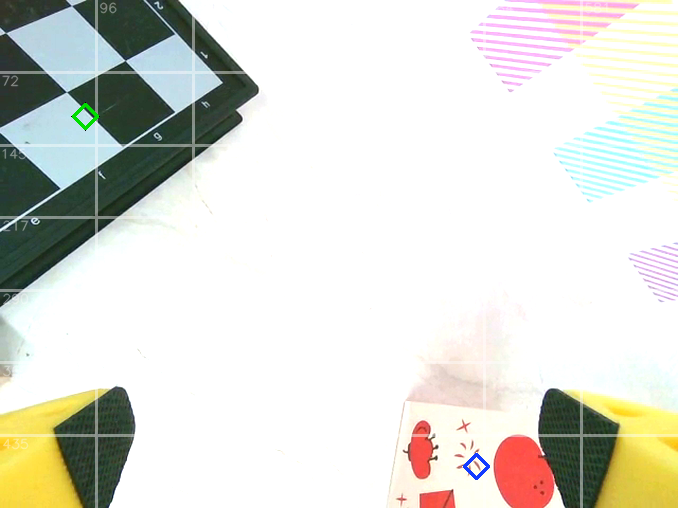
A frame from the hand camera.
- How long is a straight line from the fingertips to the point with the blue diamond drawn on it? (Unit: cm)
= 20
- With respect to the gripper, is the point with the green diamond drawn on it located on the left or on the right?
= left
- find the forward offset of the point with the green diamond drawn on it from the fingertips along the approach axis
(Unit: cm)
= 17
